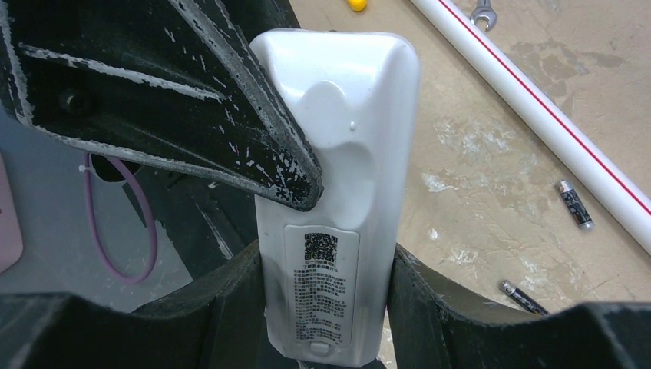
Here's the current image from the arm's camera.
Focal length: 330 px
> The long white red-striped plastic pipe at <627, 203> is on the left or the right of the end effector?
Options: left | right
right
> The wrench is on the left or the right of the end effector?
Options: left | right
right
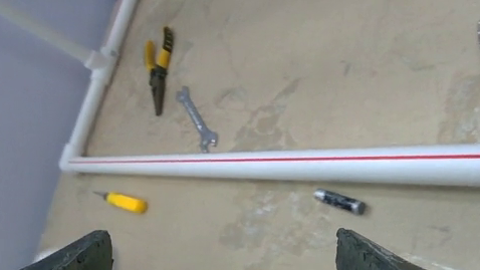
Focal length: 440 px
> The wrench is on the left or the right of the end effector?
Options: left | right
left
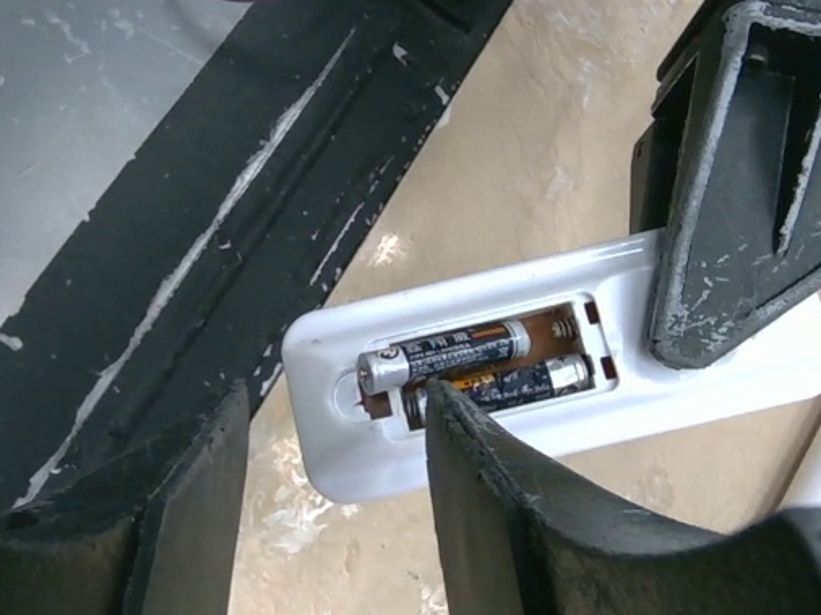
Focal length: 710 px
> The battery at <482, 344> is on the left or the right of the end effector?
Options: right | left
right
